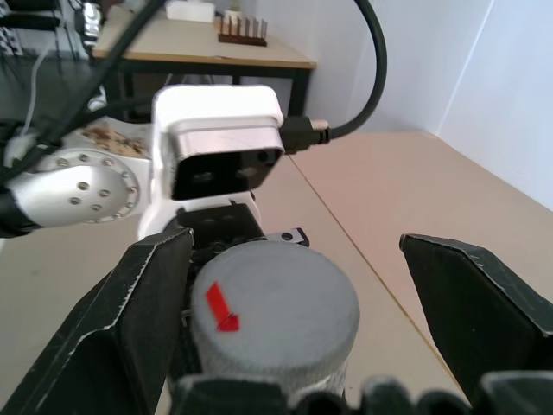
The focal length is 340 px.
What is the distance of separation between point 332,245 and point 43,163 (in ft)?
1.09

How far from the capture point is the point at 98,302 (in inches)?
2.43

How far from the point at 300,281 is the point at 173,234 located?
38 mm

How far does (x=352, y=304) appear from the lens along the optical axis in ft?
0.32

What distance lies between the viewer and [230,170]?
0.438ft

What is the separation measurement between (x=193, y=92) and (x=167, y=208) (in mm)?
62

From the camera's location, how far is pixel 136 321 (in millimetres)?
63

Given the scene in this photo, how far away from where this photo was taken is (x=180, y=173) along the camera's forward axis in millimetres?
125

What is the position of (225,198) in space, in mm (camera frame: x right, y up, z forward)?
(-22, 4, 165)

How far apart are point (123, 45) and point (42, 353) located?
0.11 meters

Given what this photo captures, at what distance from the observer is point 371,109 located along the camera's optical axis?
0.17m

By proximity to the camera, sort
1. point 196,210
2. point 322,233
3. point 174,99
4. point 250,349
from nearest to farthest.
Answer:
point 250,349 → point 174,99 → point 196,210 → point 322,233

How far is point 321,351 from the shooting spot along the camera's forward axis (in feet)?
0.27

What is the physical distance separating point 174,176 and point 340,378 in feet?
0.28

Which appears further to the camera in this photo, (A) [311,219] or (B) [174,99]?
(A) [311,219]

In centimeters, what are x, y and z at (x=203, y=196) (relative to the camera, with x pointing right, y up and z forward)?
(-3.1, 0.5, 15.6)

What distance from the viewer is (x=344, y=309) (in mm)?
94

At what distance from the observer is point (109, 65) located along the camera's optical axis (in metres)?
0.13

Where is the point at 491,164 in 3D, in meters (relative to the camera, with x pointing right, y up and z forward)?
(0.456, 0.088, 0.707)

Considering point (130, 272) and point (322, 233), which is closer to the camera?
point (130, 272)

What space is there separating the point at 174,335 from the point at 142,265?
0.097 feet

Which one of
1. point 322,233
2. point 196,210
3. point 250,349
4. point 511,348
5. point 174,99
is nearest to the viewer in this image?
point 511,348

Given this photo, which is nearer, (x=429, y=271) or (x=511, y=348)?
(x=511, y=348)
